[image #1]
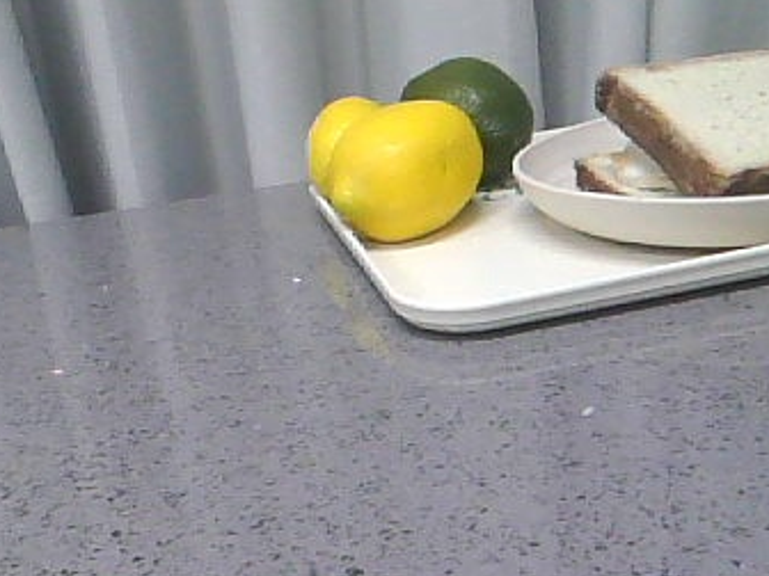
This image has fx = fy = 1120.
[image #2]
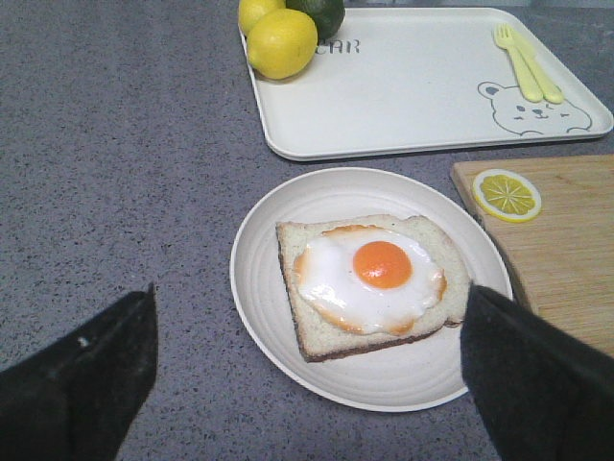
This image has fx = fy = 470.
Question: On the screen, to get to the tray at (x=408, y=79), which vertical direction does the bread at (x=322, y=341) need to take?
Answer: up

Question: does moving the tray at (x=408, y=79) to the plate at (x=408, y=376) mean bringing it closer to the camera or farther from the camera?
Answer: closer

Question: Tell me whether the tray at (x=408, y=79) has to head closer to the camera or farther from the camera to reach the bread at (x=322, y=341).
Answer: closer

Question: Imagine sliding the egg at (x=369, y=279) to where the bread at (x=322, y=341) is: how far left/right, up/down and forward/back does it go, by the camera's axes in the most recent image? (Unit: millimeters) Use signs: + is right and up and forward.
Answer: [-33, -36, -24]

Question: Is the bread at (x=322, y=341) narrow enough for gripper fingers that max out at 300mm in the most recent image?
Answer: yes

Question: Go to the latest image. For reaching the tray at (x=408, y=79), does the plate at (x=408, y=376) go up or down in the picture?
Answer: up

